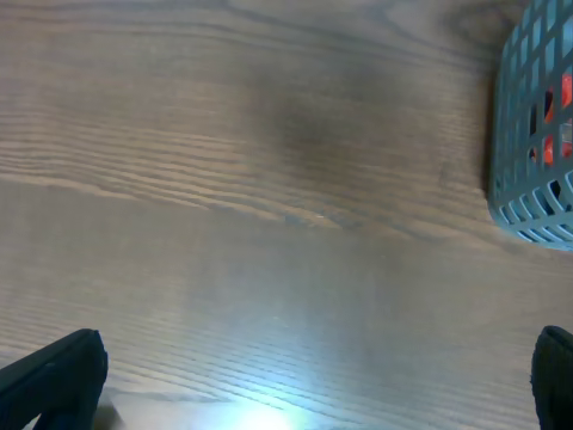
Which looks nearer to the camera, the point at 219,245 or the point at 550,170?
the point at 550,170

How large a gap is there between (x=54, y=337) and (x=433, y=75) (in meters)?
0.487

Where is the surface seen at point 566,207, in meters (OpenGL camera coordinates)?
(0.182, 0.005, -0.250)

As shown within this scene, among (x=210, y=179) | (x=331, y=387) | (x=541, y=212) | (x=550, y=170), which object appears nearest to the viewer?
(x=550, y=170)

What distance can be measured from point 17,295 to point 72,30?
1.023 feet

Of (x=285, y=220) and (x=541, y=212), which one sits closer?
(x=541, y=212)

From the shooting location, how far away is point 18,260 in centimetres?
41.1

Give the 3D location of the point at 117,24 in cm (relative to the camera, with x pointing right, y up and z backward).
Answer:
(-20.1, 22.7, -45.9)

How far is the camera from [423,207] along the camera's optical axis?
1.302 ft

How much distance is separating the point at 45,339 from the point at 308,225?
0.294 meters

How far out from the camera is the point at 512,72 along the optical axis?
13.71 inches

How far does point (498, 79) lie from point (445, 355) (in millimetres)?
281

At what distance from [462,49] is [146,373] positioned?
18.87 inches

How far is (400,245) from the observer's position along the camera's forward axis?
0.391m

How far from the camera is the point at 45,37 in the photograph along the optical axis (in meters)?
0.461

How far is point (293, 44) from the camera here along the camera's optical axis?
440mm

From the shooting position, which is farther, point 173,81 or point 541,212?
point 173,81

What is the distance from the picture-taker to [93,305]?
398 mm

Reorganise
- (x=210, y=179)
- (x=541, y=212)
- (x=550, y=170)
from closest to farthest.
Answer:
(x=550, y=170) < (x=541, y=212) < (x=210, y=179)

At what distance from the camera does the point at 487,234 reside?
388mm

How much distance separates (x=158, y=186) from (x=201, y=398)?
22.0cm

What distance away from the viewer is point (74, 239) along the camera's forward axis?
0.412 metres

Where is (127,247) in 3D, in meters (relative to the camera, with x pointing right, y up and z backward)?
(-0.167, -0.035, -0.407)
